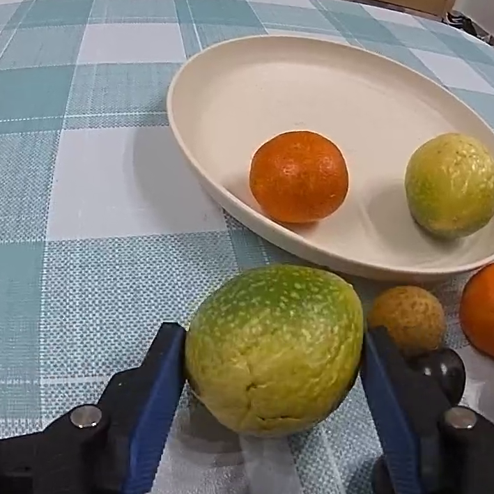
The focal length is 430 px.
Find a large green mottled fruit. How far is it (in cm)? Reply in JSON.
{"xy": [275, 344], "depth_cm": 10.1}
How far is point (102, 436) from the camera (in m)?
0.070
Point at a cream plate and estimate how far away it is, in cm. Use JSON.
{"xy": [240, 93], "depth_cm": 24.7}
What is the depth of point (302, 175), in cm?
16.5
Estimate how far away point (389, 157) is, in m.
0.240
